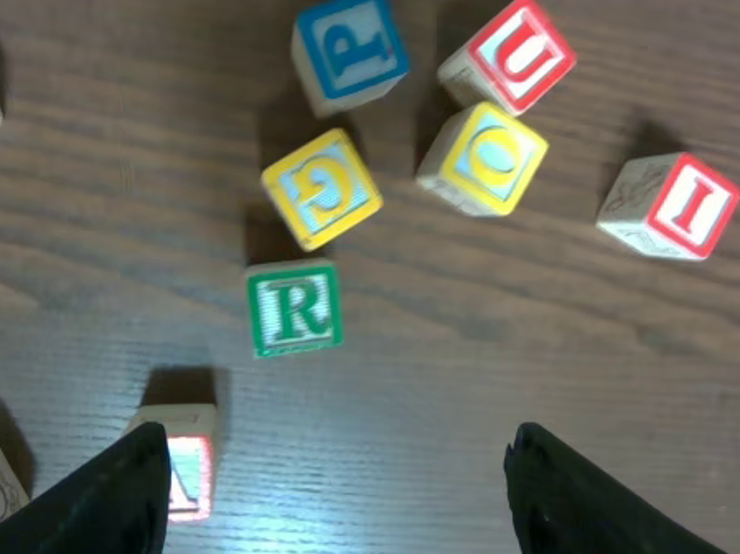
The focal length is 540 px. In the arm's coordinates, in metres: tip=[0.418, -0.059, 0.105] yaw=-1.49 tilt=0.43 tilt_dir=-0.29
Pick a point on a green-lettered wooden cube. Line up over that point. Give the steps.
Green-lettered wooden cube: pixel (292, 289)
Where the gripper would land: (289, 351)
Error right in the image ≈ 0.001 m
Error up in the image ≈ 0.021 m
Image right, in the arm's axes = (cos(yaw), sin(yaw)) = (cos(-1.49), sin(-1.49)) = (0.081, -0.997)
Image up, in the arm's axes = (-sin(yaw), cos(yaw)) = (0.997, 0.081)
Move = error right × image right + error up × image up = 0.001 × (0.081, -0.997) + 0.021 × (0.997, 0.081) = (0.021, 0.001) m
Target = tip + move = (0.418, -0.059) + (0.021, 0.001) = (0.439, -0.058) m
Distance to move = √(0.021² + 0.001²) = 0.021 m
Lined up before moving (within 0.02 m)? 0.021 ≥ 0.02, so no
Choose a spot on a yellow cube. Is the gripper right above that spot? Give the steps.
Yellow cube: pixel (318, 182)
Where the gripper would land: (289, 351)
Error right in the image ≈ 0.010 m
Error up in the image ≈ 0.056 m
Image right, in the arm's axes = (cos(yaw), sin(yaw)) = (cos(-1.49), sin(-1.49)) = (0.081, -0.997)
Image up, in the arm's axes = (-sin(yaw), cos(yaw)) = (0.997, 0.081)
Move = error right × image right + error up × image up = 0.010 × (0.081, -0.997) + 0.056 × (0.997, 0.081) = (0.057, -0.005) m
Target = tip + move = (0.418, -0.059) + (0.057, -0.005) = (0.475, -0.064) m
Distance to move = √(0.057² + (-0.005)²) = 0.057 m
Lined up (within 0.02 m)? 0.057 ≥ 0.02, so no
